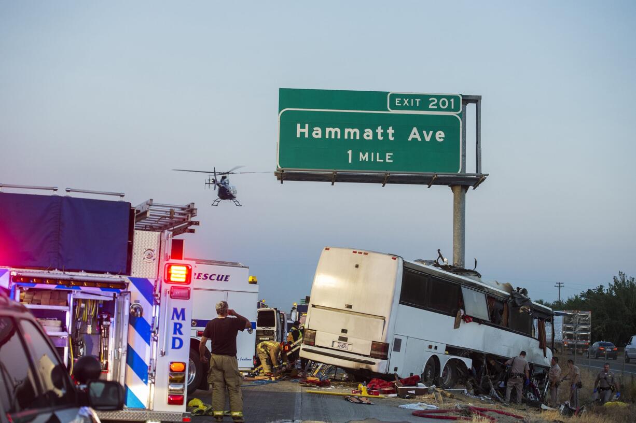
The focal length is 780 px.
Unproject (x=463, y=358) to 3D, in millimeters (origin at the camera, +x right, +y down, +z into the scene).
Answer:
(4183, 4227, 22531)

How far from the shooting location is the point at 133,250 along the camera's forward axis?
9375mm

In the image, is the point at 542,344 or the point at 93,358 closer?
the point at 93,358

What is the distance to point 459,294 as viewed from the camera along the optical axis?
74.0 feet

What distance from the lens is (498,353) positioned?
23953 millimetres

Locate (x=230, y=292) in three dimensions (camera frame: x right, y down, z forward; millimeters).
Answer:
(-2268, 2094, 20219)

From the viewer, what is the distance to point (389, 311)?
19406 mm

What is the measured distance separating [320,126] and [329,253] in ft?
16.1

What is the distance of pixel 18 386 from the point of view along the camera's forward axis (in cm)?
404

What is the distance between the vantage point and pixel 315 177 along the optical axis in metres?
24.2

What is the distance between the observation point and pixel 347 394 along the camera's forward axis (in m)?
18.3

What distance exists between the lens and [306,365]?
902 inches

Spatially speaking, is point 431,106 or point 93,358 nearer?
point 93,358

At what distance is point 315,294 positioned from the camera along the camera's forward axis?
20.7 m

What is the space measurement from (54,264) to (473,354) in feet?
54.2

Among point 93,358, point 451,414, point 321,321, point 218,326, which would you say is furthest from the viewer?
point 321,321

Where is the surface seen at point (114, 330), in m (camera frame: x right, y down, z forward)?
(-2.38, 1.39, 9.17)

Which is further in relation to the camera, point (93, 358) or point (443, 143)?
point (443, 143)

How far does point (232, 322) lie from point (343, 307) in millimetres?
8288

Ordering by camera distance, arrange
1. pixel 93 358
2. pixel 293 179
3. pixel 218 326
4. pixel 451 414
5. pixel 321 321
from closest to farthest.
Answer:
pixel 93 358, pixel 218 326, pixel 451 414, pixel 321 321, pixel 293 179

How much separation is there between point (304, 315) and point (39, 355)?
113ft

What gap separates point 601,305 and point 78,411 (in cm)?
7566

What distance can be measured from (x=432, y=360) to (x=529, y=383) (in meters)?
4.57
